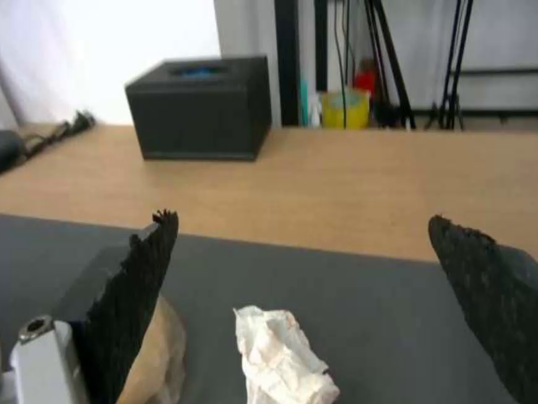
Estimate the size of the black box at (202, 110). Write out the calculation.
True span: about 22.2 cm
Edge pixels: (131, 114), (270, 107)
Apparent span = sqrt((270 - 131)^2 + (114 - 107)^2) = 139 px
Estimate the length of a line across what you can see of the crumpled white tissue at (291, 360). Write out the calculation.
True span: about 5.7 cm
Edge pixels: (241, 366), (319, 358)
Apparent span = sqrt((319 - 241)^2 + (366 - 358)^2) = 78 px
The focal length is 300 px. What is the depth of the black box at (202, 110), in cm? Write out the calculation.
Depth = focal length * true span / apparent span = 300 * 22.2 / 139 = 47.9 cm
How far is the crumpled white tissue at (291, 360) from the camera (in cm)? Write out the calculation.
Depth = focal length * true span / apparent span = 300 * 5.7 / 78 = 21.9 cm
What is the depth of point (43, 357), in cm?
6.4
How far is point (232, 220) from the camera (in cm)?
37.8
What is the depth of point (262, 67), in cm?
49.0
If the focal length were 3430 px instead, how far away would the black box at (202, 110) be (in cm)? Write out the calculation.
Depth = focal length * true span / apparent span = 3430 * 22.2 / 139 = 547.8 cm
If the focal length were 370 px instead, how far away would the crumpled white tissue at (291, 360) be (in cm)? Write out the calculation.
Depth = focal length * true span / apparent span = 370 * 5.7 / 78 = 27.0 cm
